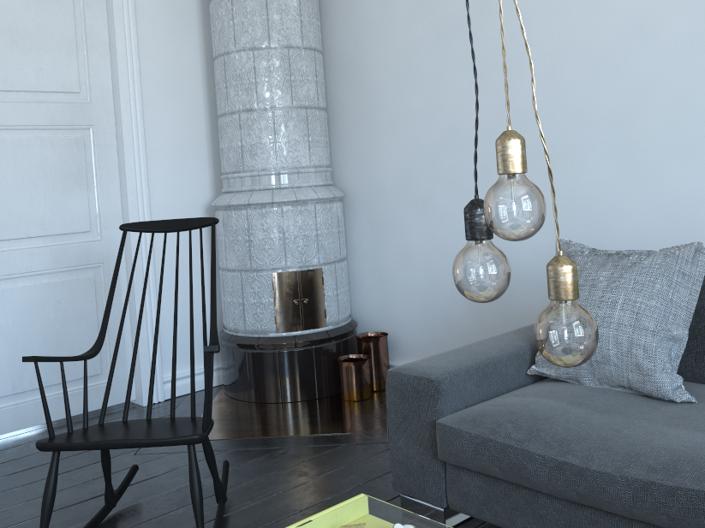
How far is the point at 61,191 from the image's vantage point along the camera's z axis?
373 centimetres

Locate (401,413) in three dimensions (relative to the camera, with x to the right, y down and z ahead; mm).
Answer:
(155, 475, 2477)

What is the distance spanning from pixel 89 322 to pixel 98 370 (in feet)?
0.83

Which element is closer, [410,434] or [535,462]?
[535,462]

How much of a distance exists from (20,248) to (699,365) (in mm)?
2964

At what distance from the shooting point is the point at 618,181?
3.06m

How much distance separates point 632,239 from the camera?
10.0ft

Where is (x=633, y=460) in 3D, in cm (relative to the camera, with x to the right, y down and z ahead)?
(70, 48, 196)

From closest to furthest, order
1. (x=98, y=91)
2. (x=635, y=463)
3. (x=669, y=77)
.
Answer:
1. (x=635, y=463)
2. (x=669, y=77)
3. (x=98, y=91)

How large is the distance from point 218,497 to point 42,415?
1.50m

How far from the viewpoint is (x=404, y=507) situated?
2.55 metres

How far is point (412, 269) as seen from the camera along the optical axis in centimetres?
395

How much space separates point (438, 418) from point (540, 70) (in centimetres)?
166

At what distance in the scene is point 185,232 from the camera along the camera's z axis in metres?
4.17

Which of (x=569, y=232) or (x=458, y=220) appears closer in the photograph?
(x=569, y=232)

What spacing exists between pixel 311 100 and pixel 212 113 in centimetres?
67

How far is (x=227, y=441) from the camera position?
11.1 ft

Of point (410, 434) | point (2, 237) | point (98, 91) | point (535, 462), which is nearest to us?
point (535, 462)

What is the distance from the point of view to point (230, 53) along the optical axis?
384cm

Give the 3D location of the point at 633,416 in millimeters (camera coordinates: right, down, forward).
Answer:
(791, 425, 2210)

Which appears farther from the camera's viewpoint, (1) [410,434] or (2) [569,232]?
(2) [569,232]

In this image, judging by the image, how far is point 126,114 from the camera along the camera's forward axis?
386 cm

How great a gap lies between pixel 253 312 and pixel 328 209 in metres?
0.66
